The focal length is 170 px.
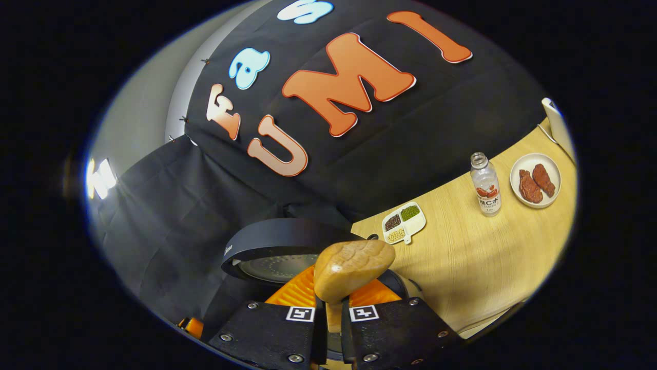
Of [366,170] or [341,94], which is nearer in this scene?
[341,94]

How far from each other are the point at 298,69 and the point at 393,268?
2.557 feet

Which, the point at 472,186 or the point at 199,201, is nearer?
the point at 472,186

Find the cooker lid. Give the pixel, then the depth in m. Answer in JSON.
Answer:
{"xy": [272, 252], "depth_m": 0.136}

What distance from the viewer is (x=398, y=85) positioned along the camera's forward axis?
372 mm

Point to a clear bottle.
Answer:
(485, 186)

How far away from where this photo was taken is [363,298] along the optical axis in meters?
0.082

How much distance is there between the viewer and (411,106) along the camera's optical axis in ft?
1.338

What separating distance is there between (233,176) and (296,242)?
992 mm

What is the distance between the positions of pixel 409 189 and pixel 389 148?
22.3 cm

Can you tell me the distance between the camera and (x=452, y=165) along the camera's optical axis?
1.579ft

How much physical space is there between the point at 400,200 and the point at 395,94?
49.2 centimetres

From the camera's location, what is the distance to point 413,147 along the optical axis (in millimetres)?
503

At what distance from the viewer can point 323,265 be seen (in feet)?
0.278

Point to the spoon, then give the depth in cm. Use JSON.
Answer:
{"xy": [354, 266], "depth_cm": 7.8}

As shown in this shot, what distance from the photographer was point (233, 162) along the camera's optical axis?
794 millimetres

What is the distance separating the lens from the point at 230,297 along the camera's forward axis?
24.67 inches

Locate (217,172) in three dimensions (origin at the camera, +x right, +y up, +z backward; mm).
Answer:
(-717, 107, -874)

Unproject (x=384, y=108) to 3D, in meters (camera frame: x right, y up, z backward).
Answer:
(0.171, 0.281, -0.444)

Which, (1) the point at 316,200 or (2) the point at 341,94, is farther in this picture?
(1) the point at 316,200

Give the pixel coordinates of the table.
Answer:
(462, 267)
